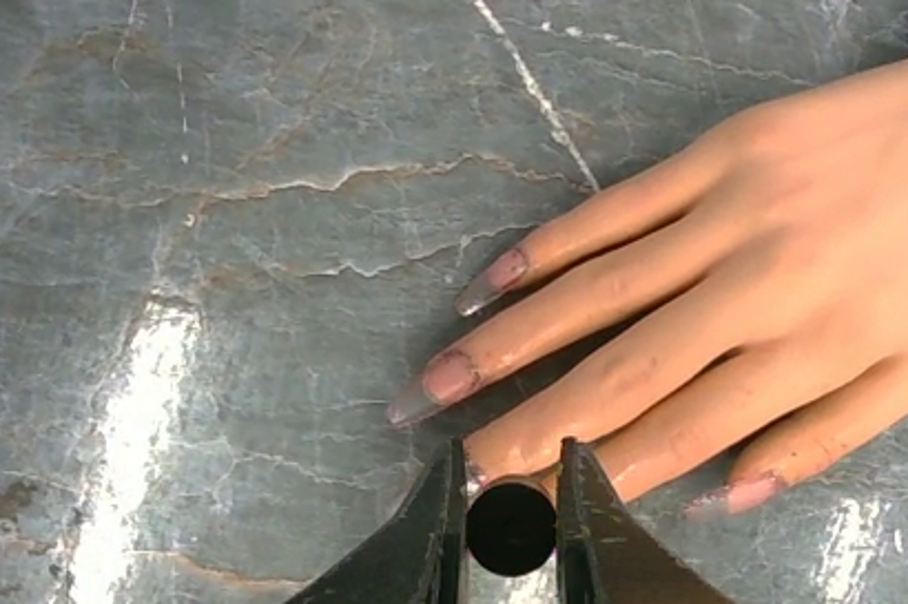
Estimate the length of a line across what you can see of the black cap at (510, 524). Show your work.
Actual size ≈ 1.7 cm
Edges: (510, 483), (510, 576)
Apparent size = 576 - 483 = 93 px
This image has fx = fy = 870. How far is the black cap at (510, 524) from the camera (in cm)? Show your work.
Distance from the camera = focal length * actual size / apparent size = 870 * 1.7 / 93 = 15.9 cm
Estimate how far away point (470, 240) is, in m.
0.213
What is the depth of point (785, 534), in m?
0.233
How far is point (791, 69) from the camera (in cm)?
23.1
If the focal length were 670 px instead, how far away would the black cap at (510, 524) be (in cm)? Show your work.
Distance from the camera = focal length * actual size / apparent size = 670 * 1.7 / 93 = 12.2 cm
